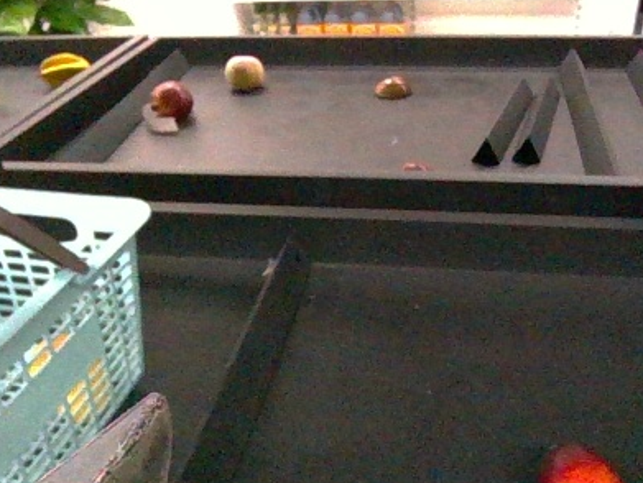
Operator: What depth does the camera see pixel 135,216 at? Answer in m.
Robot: 0.590 m
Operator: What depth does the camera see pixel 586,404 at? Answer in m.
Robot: 0.616 m
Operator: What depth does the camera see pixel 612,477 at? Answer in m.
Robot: 0.488 m
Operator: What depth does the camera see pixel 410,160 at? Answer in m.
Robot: 1.125 m
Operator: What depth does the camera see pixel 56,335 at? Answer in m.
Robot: 0.515 m
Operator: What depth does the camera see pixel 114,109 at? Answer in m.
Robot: 1.379 m
